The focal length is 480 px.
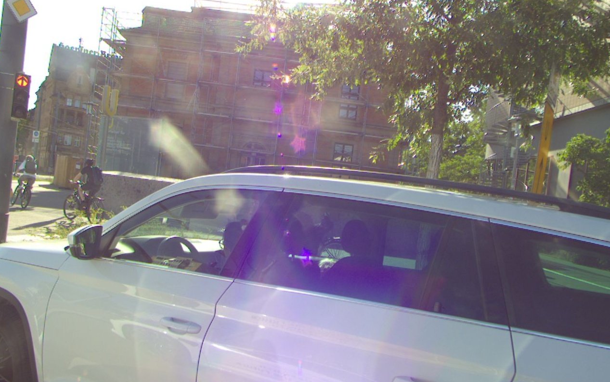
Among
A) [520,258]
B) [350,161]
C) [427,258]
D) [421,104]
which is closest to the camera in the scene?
[520,258]

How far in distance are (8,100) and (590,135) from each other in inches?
1059

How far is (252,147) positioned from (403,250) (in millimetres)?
37333

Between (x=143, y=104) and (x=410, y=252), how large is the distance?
33991 mm

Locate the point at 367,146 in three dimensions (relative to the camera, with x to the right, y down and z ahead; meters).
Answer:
(4.30, -2.96, 33.48)

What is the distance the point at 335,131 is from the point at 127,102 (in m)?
14.7

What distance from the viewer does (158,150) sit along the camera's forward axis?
24.0 metres

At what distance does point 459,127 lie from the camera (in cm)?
593

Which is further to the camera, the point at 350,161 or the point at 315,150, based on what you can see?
the point at 350,161

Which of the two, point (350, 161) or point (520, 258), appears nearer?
point (520, 258)

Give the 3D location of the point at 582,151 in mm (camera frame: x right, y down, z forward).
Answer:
(11807, -1596, 20900)

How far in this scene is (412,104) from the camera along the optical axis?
5855 millimetres

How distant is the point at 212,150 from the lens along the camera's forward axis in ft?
106

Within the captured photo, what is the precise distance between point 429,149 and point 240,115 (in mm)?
27652

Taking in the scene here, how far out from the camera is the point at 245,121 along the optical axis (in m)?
32.1

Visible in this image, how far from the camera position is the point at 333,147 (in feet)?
110

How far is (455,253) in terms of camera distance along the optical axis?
1.82 m

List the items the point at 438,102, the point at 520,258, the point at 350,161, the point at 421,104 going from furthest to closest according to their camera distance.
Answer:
the point at 350,161 → the point at 421,104 → the point at 438,102 → the point at 520,258

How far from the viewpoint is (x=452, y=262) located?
5.87 feet

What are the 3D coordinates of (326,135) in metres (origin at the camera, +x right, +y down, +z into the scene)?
(1.48, -3.71, 33.44)

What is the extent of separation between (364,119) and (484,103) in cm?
2872

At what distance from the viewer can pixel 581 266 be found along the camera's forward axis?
5.48 ft

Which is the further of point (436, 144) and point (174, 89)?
point (174, 89)
